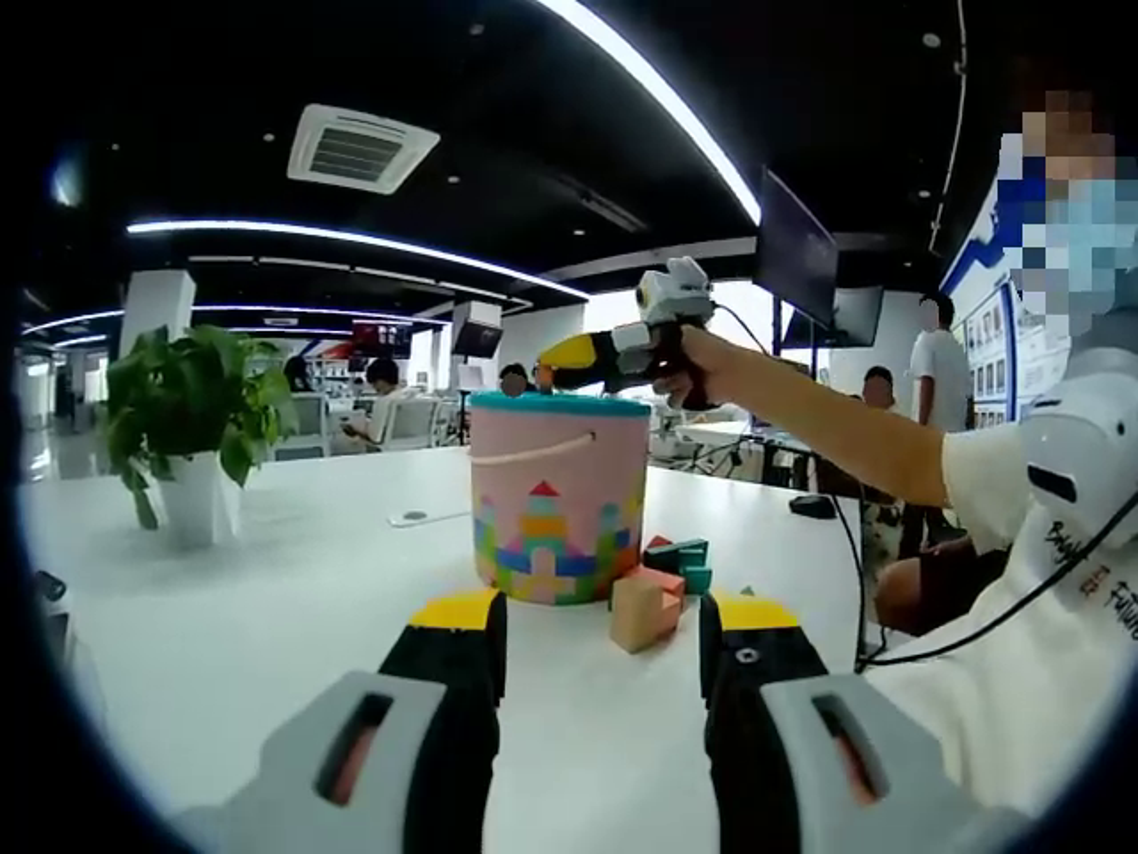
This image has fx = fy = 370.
Please check if the bucket at x=559, y=461's width goes beyond 0.3 m. Answer yes or no.
no
